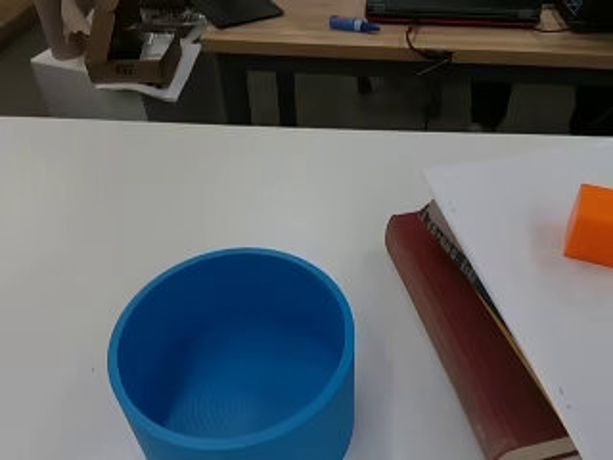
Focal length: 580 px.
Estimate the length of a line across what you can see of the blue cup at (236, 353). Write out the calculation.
Real span ≈ 16.2 cm
Edge pixels: (108, 353), (355, 353)
Span in the image = 355 − 108 = 247 px
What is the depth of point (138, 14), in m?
1.625
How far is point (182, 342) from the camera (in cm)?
47.3
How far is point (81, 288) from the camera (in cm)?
57.2
